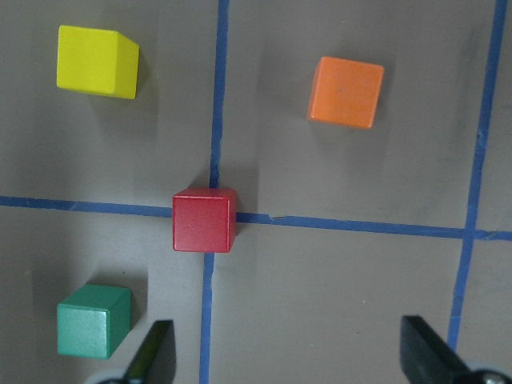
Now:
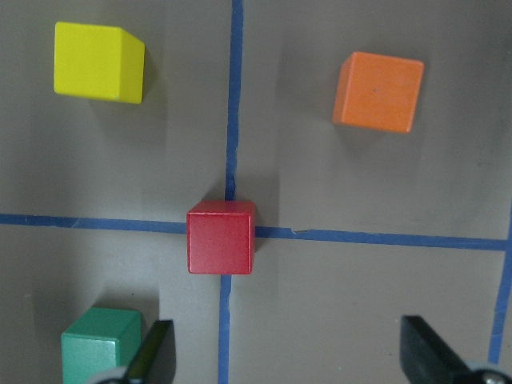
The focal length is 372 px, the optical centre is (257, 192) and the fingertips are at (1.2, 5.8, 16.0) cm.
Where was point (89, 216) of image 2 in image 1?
[85, 200]
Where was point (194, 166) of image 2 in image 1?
[181, 156]
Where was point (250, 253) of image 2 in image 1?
[229, 233]
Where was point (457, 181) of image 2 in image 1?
[419, 174]
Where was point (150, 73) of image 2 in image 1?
[143, 71]
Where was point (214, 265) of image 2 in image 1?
[196, 243]
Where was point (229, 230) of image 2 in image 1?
[210, 212]
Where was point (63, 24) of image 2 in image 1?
[66, 27]
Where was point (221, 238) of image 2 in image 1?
[203, 219]
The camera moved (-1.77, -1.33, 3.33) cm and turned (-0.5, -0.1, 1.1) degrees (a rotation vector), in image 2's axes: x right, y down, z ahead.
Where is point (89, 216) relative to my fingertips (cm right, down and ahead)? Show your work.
Same point in image 1: (85, 200)
Lens distortion: small
Without the rotation = (85, 200) rotated by (0.5, 0.1, -1.1) degrees = (86, 200)
Parallax in y = 200 − 216 = -16 px
Pixels from centre = 200 − 192 = 8 px
Depth = (focal length × move down − pixels from centre × move ahead) ÷ parallax = (372 × (-1.33) − 8 × 3.33) ÷ (-16) = (-494.76 − 26.64) ÷ (-16) = -521.4 ÷ (-16) = 32.6 cm
Right of the camera = (x − centre x) × depth ÷ focal length = (89 − 257) × 32.6 ÷ 372 = -14.7 cm
Down from the camera = (y − centre y) × depth ÷ focal length = (216 − 192) × 32.6 ÷ 372 = 2.1 cm
From the fingertips = (right, down, depth) − fingertips = (-14.7, 2.1, 32.6) − (1.2, 5.8, 16.0) = (-15.9, -3.7, 16.6) cm
If I closed now, would that point be between the fingertips? no
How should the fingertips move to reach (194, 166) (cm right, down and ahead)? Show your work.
Same point in image 1: (181, 156)
Lens distortion: small
Without the rotation = (181, 156) rotated by (0.5, 0.1, -1.1) degrees = (181, 154)
Parallax in x = 181 − 194 = -13 px
Pixels from centre = 181 − 257 = -76 px
Depth = (focal length × move right − pixels from centre × move ahead) ÷ parallax = (372 × (-1.77) − (-76) × 3.33) ÷ (-13) = (-658.44 − (-253.08)) ÷ (-13) = -405.36 ÷ (-13) = 31.2 cm
Right of the camera = (x − centre x) × depth ÷ focal length = (194 − 257) × 31.2 ÷ 372 = -5.3 cm
Down from the camera = (y − centre y) × depth ÷ focal length = (166 − 192) × 31.2 ÷ 372 = -2.2 cm
From the fingertips = (right, down, depth) − fingertips = (-5.3, -2.2, 31.2) − (1.2, 5.8, 16.0) = (-6.5, -8.0, 15.2) cm
If I closed now, would that point be between the fingertips? no
